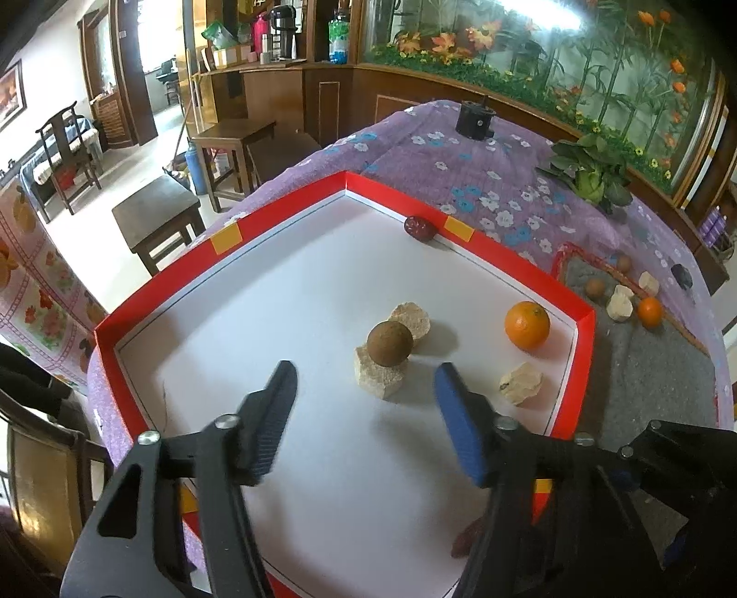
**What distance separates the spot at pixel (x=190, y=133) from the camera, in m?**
Approximately 1.546 m.

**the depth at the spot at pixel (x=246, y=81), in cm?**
Approximately 112.3 cm.

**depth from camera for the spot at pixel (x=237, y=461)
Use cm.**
Approximately 6.2 cm.

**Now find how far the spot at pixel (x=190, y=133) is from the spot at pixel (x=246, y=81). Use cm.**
Approximately 76.4 cm.

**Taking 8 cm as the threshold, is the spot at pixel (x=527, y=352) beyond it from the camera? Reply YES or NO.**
YES.

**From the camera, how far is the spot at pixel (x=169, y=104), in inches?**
Approximately 109.4 in.

